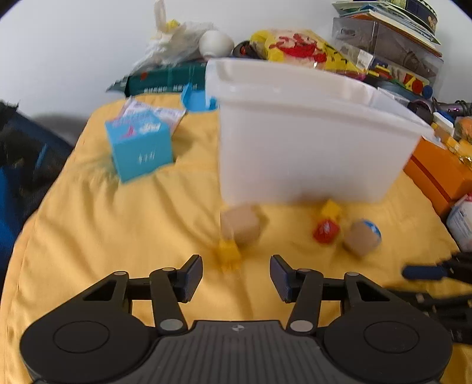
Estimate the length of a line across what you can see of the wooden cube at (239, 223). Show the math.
True size: about 3.7 cm
Endpoints: (236, 207), (244, 245)
Size in pixels = sqrt((244 - 236)^2 + (245 - 207)^2) = 39 px
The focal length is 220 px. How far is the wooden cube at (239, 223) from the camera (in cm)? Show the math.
Depth = focal length * true size / size in pixels = 220 * 3.7 / 39 = 20.9 cm
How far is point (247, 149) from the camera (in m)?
0.192
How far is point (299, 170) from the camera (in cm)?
21.6
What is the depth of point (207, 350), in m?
0.050
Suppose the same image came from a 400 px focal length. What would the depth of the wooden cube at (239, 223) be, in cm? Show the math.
Depth = focal length * true size / size in pixels = 400 * 3.7 / 39 = 37.9 cm
